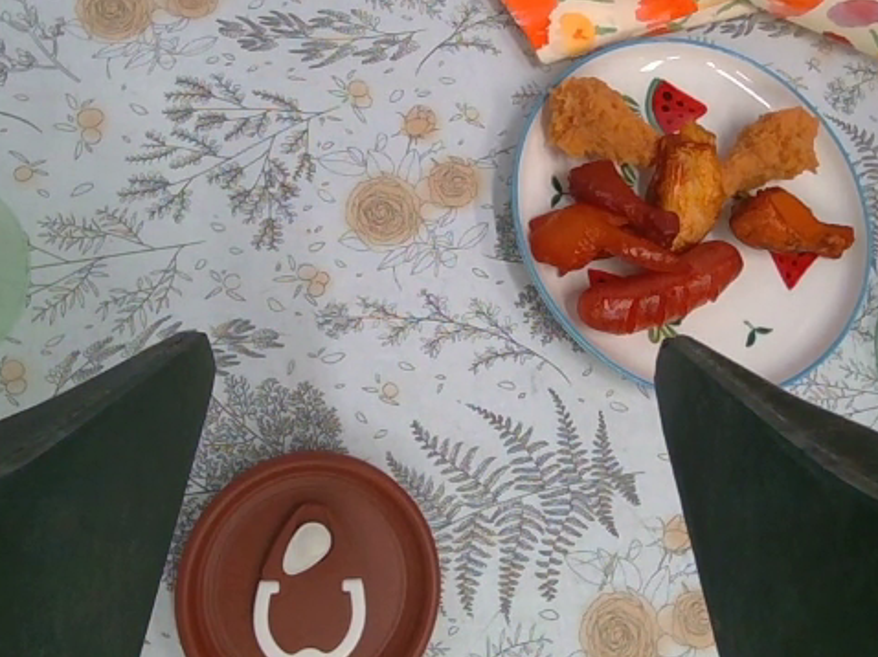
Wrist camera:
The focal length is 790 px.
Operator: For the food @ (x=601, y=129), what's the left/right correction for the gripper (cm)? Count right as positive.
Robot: 8.2
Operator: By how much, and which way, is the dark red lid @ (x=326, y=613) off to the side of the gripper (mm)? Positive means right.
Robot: -50
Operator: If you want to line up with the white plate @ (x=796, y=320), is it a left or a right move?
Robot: right
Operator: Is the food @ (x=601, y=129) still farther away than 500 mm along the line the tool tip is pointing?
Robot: No
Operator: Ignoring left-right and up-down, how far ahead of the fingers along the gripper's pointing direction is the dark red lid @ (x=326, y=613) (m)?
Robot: 0.015
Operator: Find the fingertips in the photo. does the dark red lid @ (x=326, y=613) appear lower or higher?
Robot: Lower
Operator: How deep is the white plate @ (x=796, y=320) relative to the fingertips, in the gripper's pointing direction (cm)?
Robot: 16.3
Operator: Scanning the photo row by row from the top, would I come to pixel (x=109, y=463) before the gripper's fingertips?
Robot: No
